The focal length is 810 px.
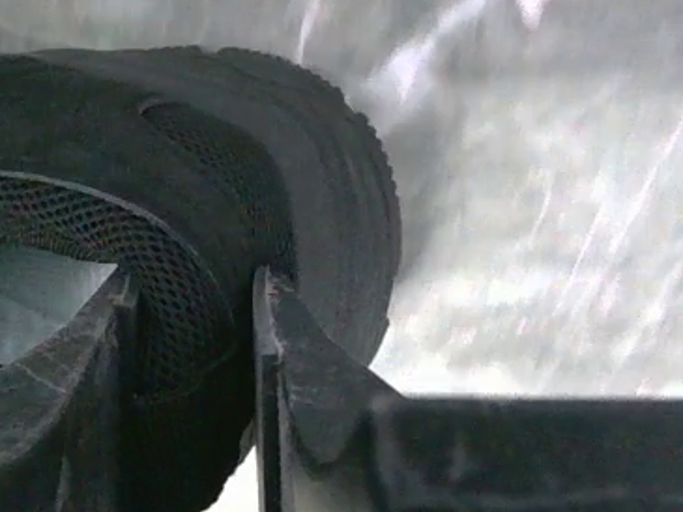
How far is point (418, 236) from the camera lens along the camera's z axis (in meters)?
0.212

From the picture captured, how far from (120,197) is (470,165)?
9.8cm

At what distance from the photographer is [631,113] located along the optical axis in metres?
0.191

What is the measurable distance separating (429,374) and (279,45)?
0.097 m

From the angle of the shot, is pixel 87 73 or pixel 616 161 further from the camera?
pixel 616 161

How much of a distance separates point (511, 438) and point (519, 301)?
18.2 centimetres

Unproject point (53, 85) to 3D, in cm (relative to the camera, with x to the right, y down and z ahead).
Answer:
(-5.7, -3.4, 15.4)

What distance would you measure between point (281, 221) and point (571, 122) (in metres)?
0.080

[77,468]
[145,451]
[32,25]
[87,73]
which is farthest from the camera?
[32,25]

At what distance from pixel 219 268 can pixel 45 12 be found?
11.7cm

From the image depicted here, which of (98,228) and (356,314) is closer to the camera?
(98,228)

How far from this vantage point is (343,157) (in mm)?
184

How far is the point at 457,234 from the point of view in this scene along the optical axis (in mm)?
210

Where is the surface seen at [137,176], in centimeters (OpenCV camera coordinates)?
(-3.6, -1.4, 13.8)

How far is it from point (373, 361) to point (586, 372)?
0.054 metres

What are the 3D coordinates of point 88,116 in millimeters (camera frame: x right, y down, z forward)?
(-48, -26, 147)

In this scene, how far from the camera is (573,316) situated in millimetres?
212

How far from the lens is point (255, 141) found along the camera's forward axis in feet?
0.514

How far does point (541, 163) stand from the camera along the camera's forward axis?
0.653ft

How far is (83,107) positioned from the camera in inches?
5.86

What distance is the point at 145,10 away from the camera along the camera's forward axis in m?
0.204

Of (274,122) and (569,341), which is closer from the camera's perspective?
(274,122)

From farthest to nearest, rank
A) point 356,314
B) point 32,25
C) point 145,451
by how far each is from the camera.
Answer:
point 32,25, point 356,314, point 145,451
